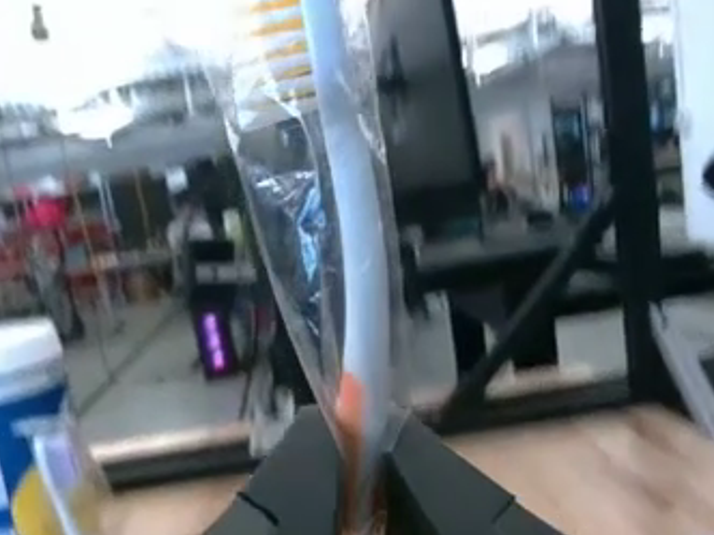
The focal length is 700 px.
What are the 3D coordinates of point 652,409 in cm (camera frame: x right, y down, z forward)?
(25.1, 12.2, 61.2)

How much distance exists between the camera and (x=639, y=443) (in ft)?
1.794

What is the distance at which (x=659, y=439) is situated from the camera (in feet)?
1.795

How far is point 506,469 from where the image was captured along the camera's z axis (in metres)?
0.530

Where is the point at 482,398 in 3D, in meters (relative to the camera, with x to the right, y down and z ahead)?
(0.116, 0.124, 0.661)

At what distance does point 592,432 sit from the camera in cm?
57.5

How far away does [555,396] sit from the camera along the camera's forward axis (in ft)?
2.122

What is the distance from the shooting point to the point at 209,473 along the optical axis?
585mm

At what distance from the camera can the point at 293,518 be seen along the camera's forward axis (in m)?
0.068

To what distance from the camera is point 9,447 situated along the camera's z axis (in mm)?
461

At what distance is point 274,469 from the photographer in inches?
3.21
